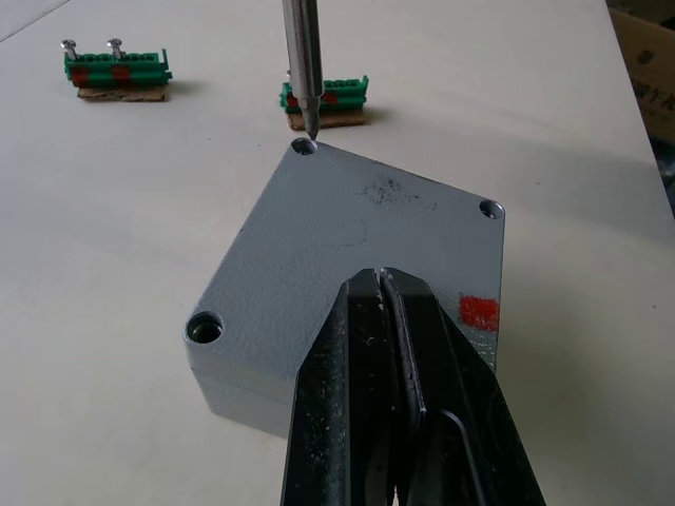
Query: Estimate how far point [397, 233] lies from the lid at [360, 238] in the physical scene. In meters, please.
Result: approx 0.011 meters
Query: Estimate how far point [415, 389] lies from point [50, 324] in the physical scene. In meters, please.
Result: approx 0.138 meters
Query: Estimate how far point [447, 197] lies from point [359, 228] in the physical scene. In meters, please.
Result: approx 0.033 meters
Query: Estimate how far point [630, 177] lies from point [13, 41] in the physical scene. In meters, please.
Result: approx 0.367 meters
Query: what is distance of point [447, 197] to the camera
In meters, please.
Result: The depth is 0.130 meters.
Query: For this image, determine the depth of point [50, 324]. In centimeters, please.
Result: Depth: 14.2 centimeters.
